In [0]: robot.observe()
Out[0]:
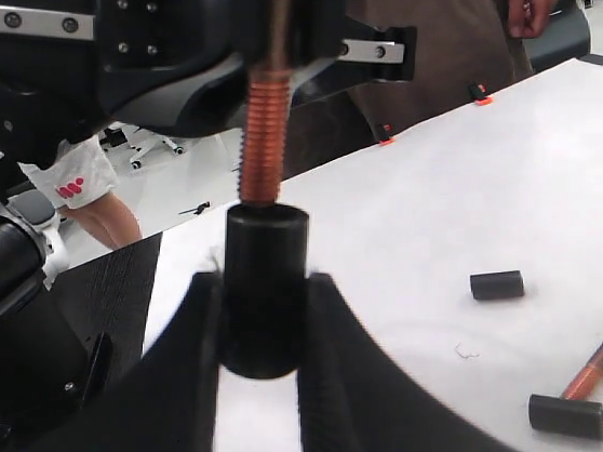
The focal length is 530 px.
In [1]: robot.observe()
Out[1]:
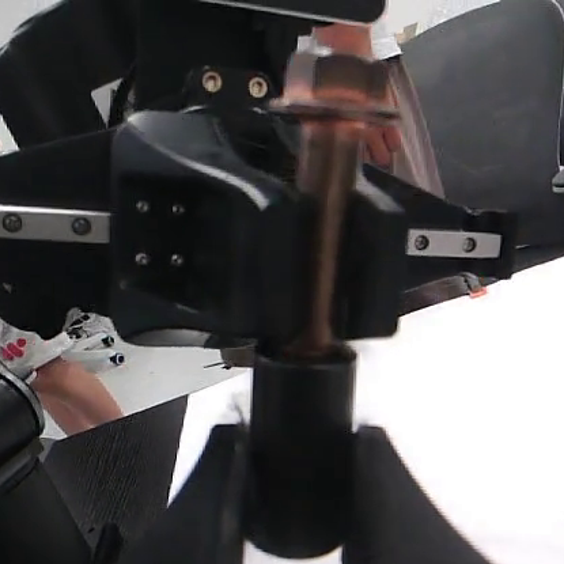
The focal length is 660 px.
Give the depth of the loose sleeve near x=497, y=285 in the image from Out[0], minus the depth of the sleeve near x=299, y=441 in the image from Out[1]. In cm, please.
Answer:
26.9
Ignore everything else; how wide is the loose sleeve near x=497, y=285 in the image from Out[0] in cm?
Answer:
1.8
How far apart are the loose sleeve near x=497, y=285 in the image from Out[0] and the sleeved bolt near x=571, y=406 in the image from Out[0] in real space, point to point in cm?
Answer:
10.8
